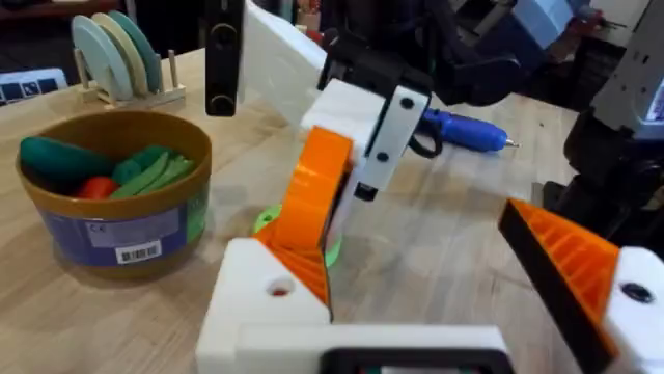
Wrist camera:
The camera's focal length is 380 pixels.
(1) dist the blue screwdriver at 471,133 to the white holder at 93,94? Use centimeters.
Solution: Approximately 57.8 cm
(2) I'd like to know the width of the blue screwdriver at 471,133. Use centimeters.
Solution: Approximately 4.6 cm
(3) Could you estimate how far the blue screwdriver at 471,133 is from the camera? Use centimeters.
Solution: Approximately 60.2 cm
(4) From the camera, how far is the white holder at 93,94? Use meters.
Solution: Approximately 0.558 m
